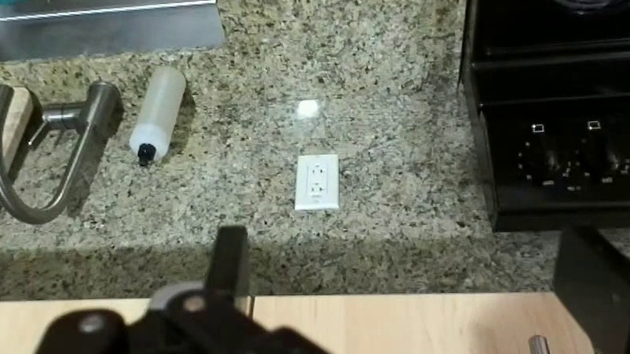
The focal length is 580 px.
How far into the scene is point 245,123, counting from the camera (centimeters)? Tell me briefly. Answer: Point 245,123 lies at roughly 105.8 centimeters from the camera.
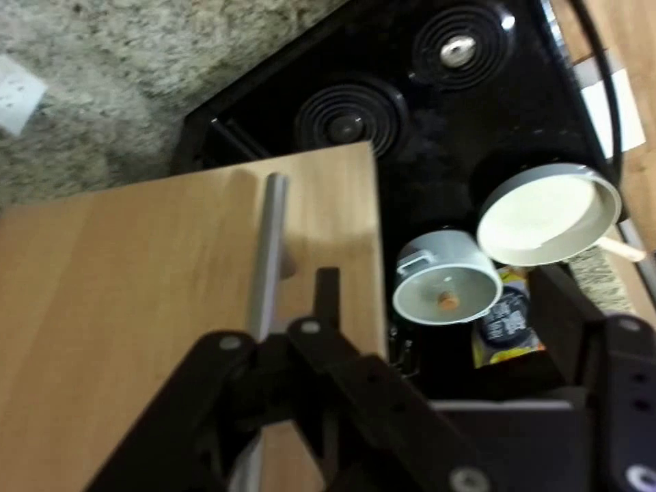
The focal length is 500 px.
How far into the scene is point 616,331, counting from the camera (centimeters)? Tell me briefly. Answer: Point 616,331 lies at roughly 11.8 centimeters from the camera.
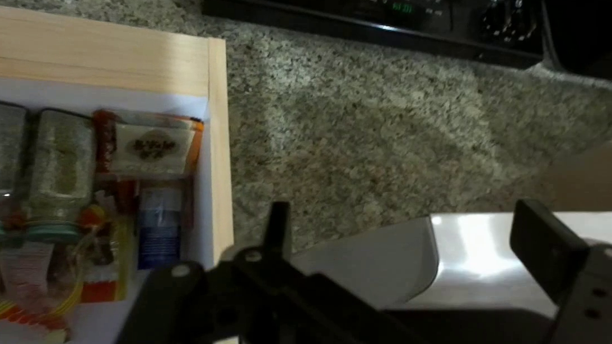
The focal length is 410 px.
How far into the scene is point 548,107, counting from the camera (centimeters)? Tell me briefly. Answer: Point 548,107 lies at roughly 99.7 centimeters from the camera.
